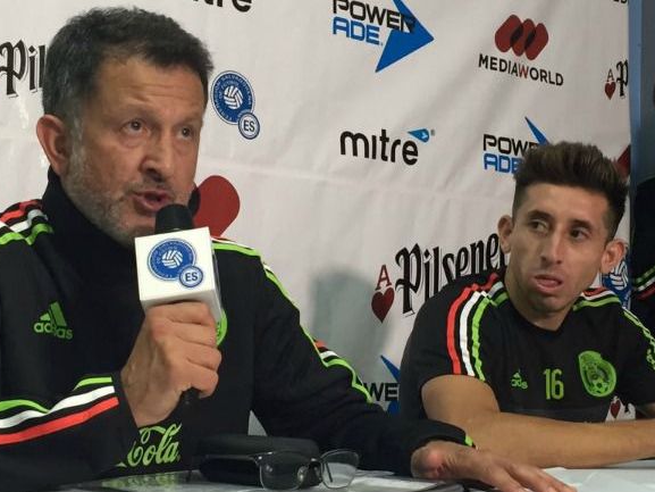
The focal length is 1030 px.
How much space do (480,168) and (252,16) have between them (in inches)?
32.8

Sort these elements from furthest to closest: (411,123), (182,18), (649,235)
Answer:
1. (649,235)
2. (411,123)
3. (182,18)

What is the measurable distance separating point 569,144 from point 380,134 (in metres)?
0.50

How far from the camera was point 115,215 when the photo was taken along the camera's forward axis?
1.42 metres

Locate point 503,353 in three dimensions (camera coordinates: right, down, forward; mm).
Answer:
(345, 212, 2035)

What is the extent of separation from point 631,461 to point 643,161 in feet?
5.57

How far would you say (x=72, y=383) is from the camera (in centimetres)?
137

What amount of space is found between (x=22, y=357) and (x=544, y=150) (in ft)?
4.18

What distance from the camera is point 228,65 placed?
2.19 metres

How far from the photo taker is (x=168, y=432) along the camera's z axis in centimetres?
145

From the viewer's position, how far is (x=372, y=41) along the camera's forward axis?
2501 millimetres

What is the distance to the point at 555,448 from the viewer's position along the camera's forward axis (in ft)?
5.56

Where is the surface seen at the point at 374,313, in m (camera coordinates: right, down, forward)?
(0.11, 0.16, 2.50)

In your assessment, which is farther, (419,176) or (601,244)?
(419,176)

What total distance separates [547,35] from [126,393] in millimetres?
2158

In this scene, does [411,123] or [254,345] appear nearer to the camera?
[254,345]

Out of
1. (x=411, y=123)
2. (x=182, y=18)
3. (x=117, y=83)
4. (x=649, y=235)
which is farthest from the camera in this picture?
(x=649, y=235)

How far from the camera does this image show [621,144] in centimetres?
318

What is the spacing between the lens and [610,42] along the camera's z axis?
316cm

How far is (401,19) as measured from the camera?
101 inches

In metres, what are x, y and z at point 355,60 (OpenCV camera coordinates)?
(0.07, -0.44, 2.46)

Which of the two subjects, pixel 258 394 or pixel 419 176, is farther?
pixel 419 176

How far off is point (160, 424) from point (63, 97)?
489mm
